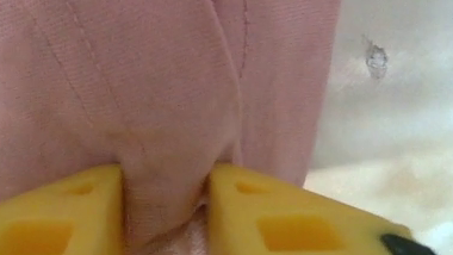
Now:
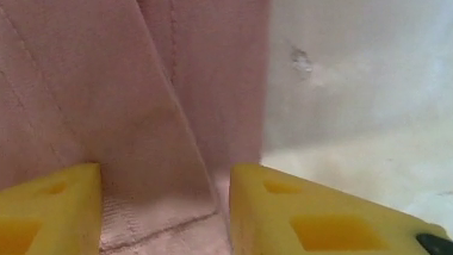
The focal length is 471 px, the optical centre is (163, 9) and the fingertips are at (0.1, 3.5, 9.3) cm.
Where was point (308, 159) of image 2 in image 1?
[379, 160]
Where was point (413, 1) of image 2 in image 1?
out of view
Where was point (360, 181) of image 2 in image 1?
[433, 183]
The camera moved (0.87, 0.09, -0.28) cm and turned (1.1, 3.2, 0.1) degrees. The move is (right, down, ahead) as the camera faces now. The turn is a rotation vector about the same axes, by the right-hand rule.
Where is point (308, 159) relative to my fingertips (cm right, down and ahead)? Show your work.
Same point in image 1: (379, 160)
Lens distortion: small
Corrected for the turn = (379, 160) rotated by (-1.1, -3.2, -0.1) degrees = (349, 166)
Parallax in x = 349 - 308 = 41 px
Pixels from centre = 349 - 163 = 186 px
Depth = (focal length * move right - pixels from centre * move ahead) / parallax = (471 * 0.87 - 186 * (-0.28)) / 41 = (409.77 - (-52.08)) / 41 = 461.85 / 41 = 11.3 cm
Right of the camera = (x - centre x) * depth / focal length = (308 - 163) * 11.3 / 471 = 3.5 cm
Down from the camera = (y - centre y) * depth / focal length = (159 - 9) * 11.3 / 471 = 3.6 cm
From the fingertips = (right, down, depth) - fingertips = (3.5, 3.6, 11.3) - (0.1, 3.5, 9.3) = (3.4, 0.1, 2.0) cm
Would the fingertips close on that exact spot? no
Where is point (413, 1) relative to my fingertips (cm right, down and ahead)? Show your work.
Same point in image 1: out of view, so can't triangulate
Estimated depth ≈ 10.1 cm
Right of the camera = (x - centre x) * depth / focal length = (413 - 163) * 10.1 / 471 = 5.4 cm
Down from the camera = (y - centre y) * depth / focal length = (1 - 9) * 10.1 / 471 = -0.2 cm
From the fingertips = (right, down, depth) - fingertips = (5.4, -0.2, 10.1) - (0.1, 3.5, 9.3) = (5.3, -3.7, 0.8) cm
Would the fingertips close on that exact spot? no
